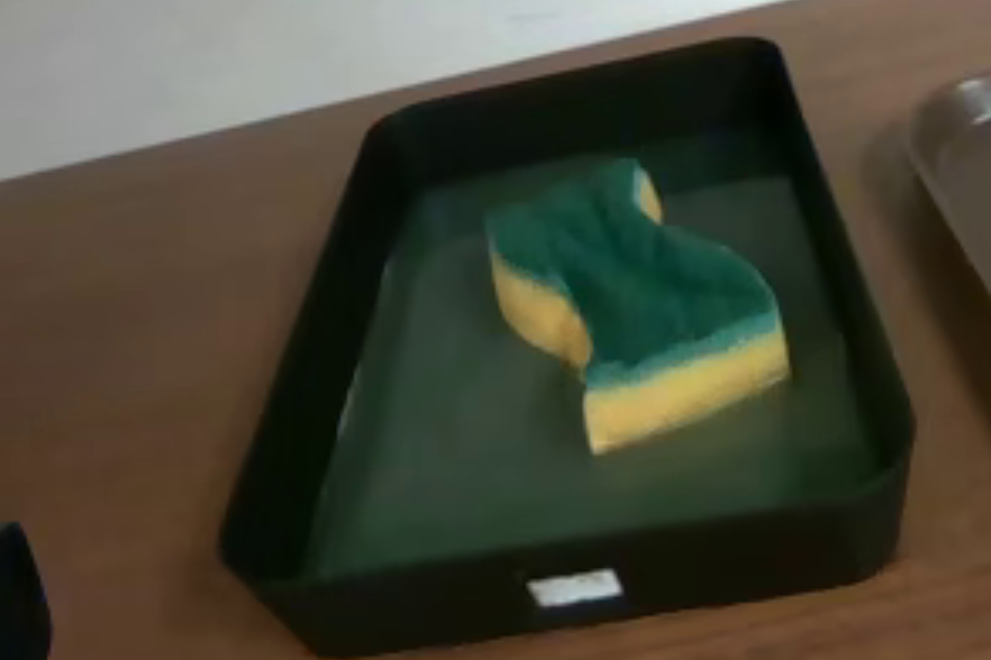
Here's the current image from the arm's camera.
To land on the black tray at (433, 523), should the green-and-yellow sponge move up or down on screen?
down
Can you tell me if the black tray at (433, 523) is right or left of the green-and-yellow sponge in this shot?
left
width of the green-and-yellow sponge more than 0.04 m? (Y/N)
Y
